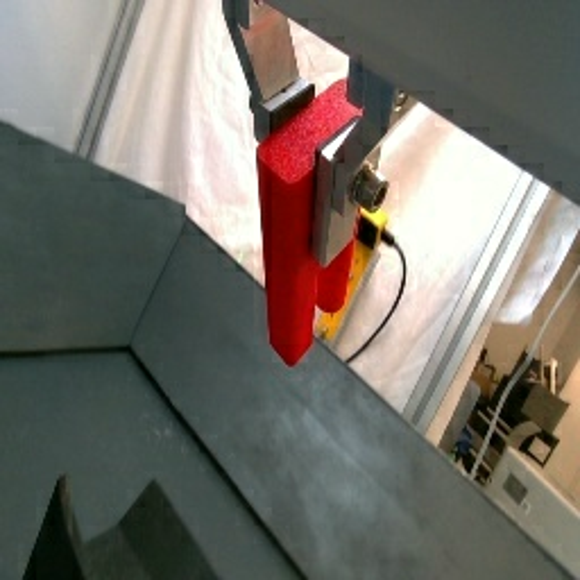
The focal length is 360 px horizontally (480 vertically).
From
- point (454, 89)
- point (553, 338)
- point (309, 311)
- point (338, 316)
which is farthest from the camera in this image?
point (553, 338)

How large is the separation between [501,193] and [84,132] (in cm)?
96.1

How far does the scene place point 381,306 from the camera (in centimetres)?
60.5

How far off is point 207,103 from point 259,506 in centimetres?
64.4

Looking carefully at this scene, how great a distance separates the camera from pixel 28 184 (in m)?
0.430

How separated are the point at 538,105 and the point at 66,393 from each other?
1.526 feet

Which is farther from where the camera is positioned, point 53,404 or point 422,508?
point 422,508

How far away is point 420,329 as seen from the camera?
567mm

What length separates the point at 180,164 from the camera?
0.802 metres

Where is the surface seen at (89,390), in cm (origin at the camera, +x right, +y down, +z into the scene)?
(-23.6, 9.0, 42.9)

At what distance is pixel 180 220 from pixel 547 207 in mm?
587

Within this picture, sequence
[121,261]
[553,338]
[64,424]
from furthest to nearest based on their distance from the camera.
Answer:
1. [553,338]
2. [121,261]
3. [64,424]

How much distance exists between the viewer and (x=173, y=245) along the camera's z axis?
633mm

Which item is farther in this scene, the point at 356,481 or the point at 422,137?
the point at 422,137

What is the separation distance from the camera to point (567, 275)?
350.4 centimetres

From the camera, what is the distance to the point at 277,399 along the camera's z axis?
1.611 ft

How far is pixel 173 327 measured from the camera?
0.547m

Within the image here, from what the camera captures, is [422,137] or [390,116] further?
[422,137]

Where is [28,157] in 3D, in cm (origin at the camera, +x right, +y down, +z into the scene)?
(-31.5, -12.5, 43.4)

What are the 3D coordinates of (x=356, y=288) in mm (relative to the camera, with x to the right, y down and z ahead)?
(122, -5, 587)

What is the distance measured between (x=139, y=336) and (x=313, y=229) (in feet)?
1.548

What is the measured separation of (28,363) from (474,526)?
1.779 ft

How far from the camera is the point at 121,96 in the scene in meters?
0.922
